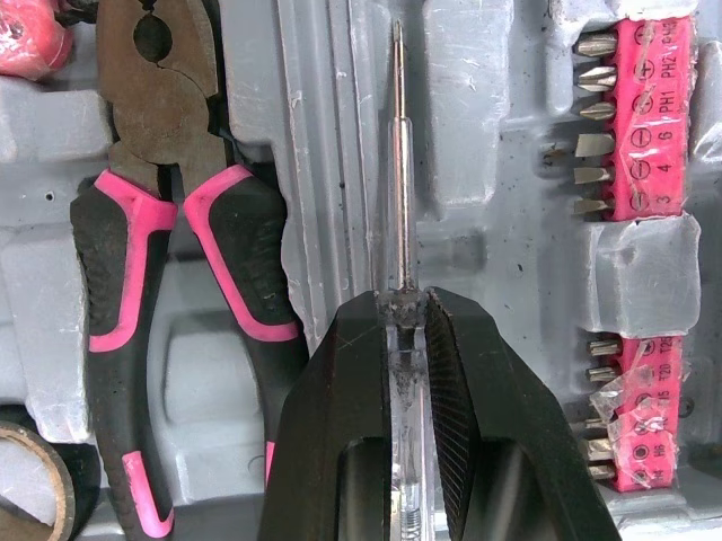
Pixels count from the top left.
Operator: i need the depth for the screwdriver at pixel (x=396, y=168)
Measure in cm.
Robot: Roughly 10.5 cm from the viewpoint.
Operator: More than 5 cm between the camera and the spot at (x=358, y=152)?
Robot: yes
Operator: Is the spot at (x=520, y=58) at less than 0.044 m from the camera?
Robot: no
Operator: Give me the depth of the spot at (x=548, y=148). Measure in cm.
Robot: It's about 11.4 cm away.
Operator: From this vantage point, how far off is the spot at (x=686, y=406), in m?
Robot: It's about 0.135 m away.
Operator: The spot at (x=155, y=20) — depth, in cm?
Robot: It's 9.8 cm away.
